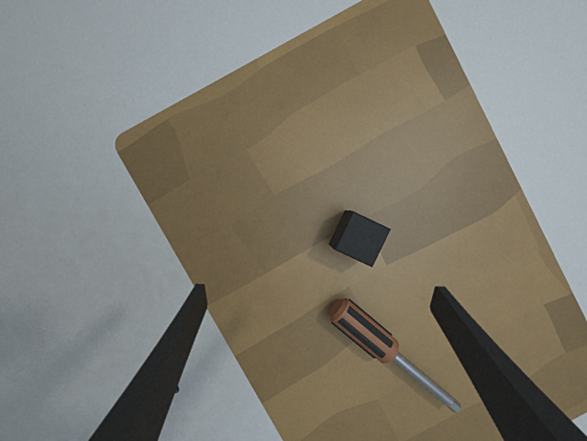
1. I need to line up with the screwdriver. How far sideways? Give it in millimetres. Answer in JSON. Positive means right.
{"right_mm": 62}
2. Fingertips to the block, what's the distance? Give it in millimetres. Answer in JSON.
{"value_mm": 116}
3. Suppose you drive the end effector forward by 50 mm. Would you still come up short of the screwdriver? Answer in JSON.
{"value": true}
4. How much approach distance remains between the fingertips and the spot at pixel (x=349, y=86)? Give it in millimetres. Answer in JSON.
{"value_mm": 181}
5. Which is closer to the gripper's fingertips, the spot at pixel (x=584, y=356) or the spot at pixel (x=449, y=130)? Answer in JSON.
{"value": "spot at pixel (x=449, y=130)"}
